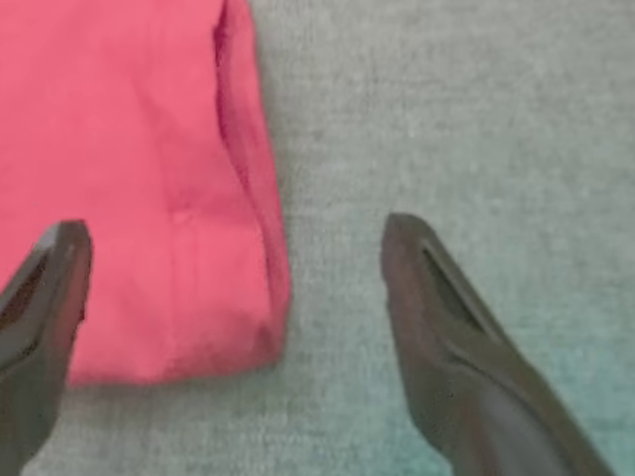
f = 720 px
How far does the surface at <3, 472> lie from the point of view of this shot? about 7.4 cm
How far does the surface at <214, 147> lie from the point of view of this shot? about 13.7 cm
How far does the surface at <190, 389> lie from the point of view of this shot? about 12.2 cm
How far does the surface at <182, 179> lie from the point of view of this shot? about 13.7 cm
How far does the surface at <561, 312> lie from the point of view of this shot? about 12.7 cm
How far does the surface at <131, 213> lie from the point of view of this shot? about 13.5 cm
